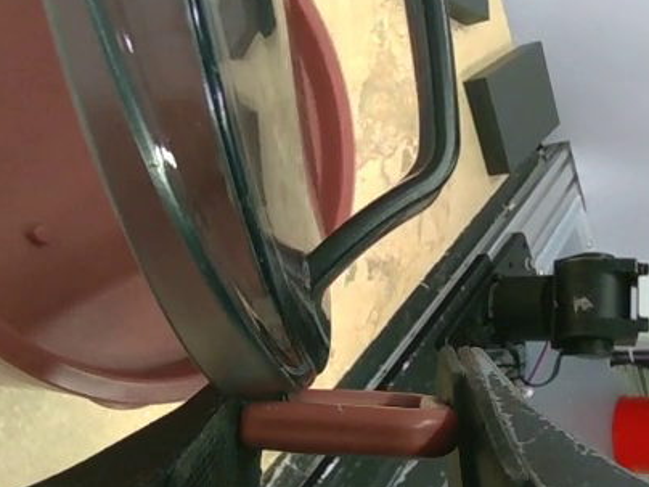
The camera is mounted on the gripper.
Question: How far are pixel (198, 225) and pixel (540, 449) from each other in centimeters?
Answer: Roughly 5.2 cm.

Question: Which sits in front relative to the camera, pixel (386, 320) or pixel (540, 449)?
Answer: Closer: pixel (540, 449)

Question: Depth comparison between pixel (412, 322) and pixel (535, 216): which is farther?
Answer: Pixel (535, 216).

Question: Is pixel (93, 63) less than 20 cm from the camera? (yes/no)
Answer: yes

